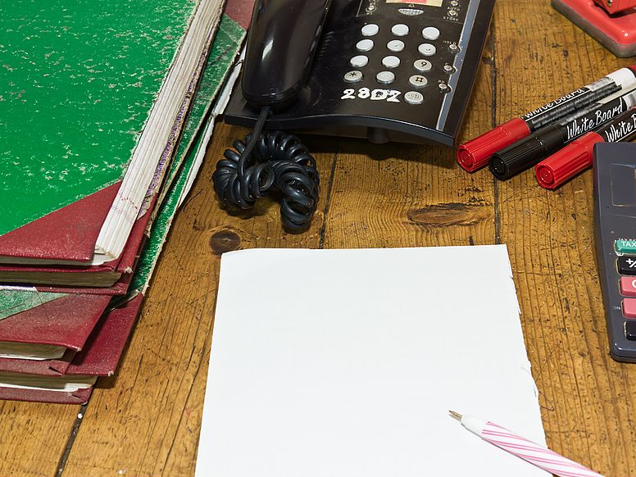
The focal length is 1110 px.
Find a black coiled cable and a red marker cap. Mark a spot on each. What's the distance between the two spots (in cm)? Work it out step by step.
Black coiled cable: at (270, 174), depth: about 61.1 cm
Red marker cap: at (490, 144), depth: about 64.5 cm
Gap in the image plane: about 12.7 cm
Depth gap = 64.5 - 61.1 = 3.4 cm
Distance = sqrt(gap in the image plane^2 + depth gap^2) = sqrt(12.7^2 + 3.4^2) = 13.1 cm
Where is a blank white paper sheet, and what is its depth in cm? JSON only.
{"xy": [365, 365], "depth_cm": 55.3}
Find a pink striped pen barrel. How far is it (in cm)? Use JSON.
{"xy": [526, 449], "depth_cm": 51.4}
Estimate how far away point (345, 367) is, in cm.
55.4
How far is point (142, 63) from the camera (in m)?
0.620
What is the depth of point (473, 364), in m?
0.552
